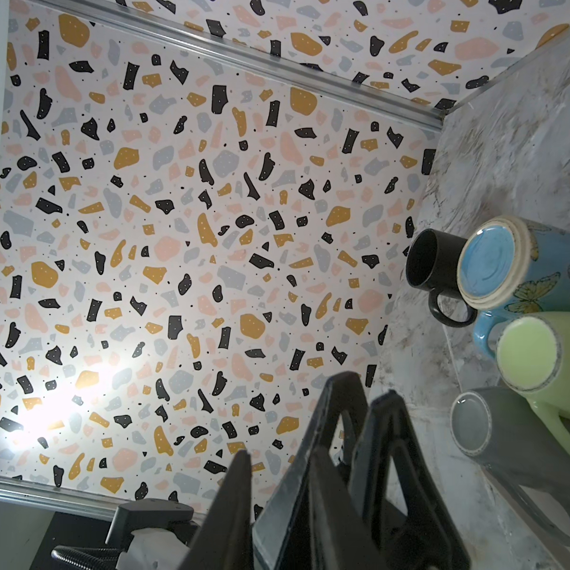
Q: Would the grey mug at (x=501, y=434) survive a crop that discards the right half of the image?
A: no
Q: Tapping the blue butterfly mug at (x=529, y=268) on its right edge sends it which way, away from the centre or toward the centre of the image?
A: toward the centre
